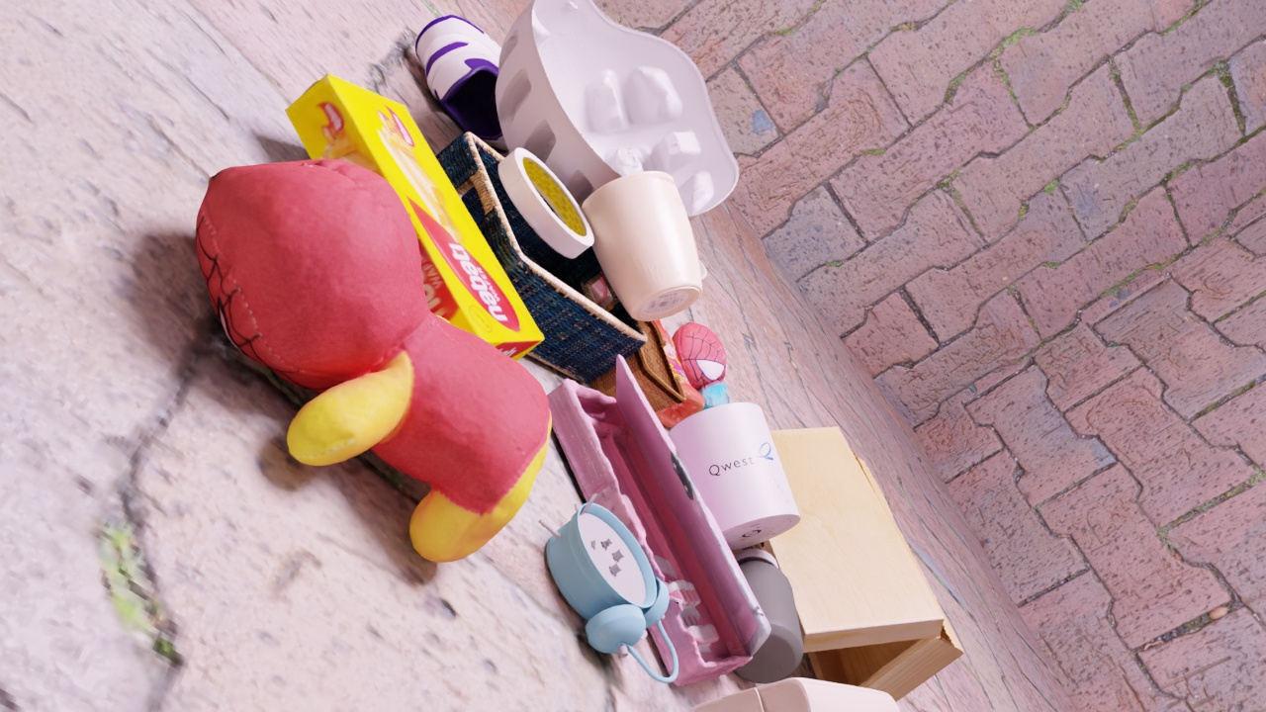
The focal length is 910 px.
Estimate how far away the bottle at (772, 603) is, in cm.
71.4
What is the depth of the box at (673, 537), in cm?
65.9
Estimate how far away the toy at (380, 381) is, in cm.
45.5
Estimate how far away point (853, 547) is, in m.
0.780
